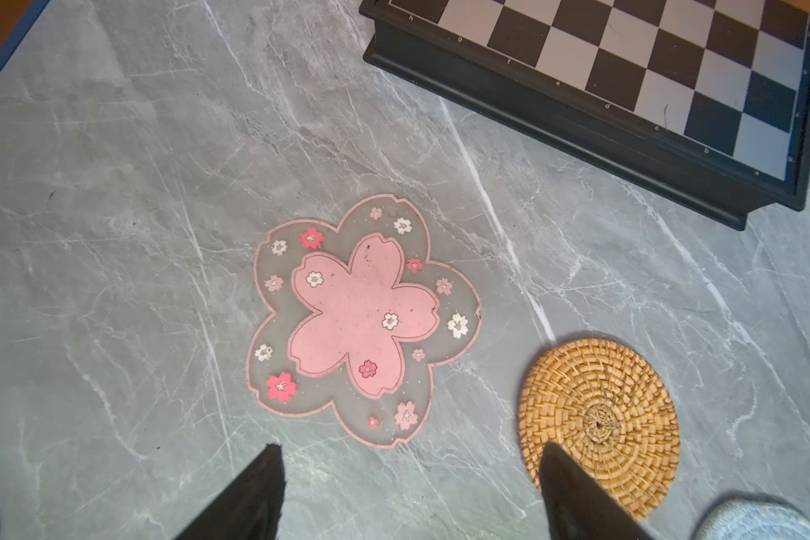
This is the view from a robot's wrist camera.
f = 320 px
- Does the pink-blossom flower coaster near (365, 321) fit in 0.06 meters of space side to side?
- No
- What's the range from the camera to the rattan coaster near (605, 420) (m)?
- 0.21 meters
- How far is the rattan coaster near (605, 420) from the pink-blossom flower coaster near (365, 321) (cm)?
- 17 centimeters
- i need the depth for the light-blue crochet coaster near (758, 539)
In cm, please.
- 20 centimeters
